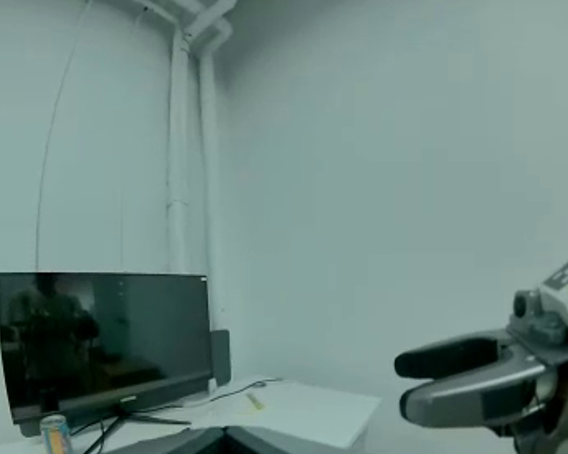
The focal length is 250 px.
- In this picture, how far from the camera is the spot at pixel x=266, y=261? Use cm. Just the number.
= 117.3
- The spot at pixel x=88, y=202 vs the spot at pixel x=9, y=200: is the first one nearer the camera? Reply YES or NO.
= NO
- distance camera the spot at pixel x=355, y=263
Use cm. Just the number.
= 96.7
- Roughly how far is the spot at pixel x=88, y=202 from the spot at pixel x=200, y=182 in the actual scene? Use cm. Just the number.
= 55.9
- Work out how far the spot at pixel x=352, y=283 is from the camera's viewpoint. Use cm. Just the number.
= 95.4
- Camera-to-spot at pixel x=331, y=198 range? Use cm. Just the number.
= 107.4
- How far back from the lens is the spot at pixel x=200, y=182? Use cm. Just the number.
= 120.7
